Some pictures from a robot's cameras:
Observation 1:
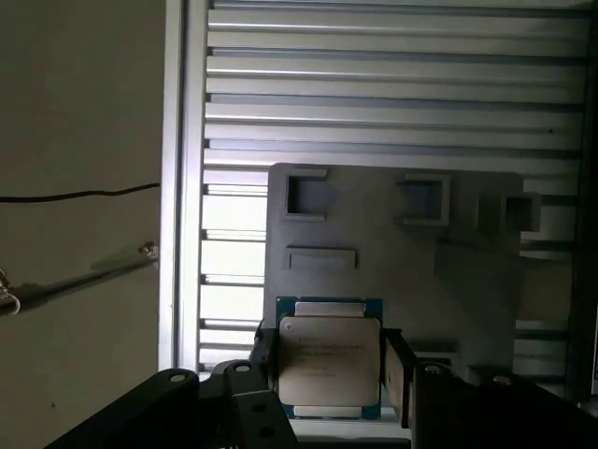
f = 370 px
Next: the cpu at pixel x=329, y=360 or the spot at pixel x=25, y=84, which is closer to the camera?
the cpu at pixel x=329, y=360

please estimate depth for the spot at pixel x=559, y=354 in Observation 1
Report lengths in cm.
32.2 centimetres

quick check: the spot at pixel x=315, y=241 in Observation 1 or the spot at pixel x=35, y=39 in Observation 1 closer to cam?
the spot at pixel x=315, y=241 in Observation 1

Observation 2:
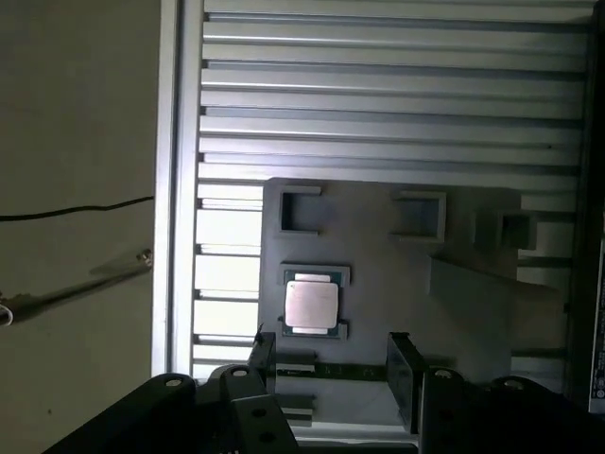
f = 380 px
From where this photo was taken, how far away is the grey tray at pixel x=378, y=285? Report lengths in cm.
31.5 centimetres

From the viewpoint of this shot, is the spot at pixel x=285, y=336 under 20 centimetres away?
no

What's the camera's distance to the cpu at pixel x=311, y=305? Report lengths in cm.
30.1 centimetres

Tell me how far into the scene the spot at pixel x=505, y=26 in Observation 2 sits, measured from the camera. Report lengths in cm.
31.1 centimetres

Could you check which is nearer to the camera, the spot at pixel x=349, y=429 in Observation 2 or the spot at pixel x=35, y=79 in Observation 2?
the spot at pixel x=349, y=429 in Observation 2

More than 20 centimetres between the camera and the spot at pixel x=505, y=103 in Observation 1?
yes

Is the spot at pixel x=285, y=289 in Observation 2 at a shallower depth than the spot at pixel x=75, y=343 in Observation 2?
yes

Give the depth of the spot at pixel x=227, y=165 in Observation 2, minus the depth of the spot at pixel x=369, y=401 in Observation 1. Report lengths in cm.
16.6 centimetres

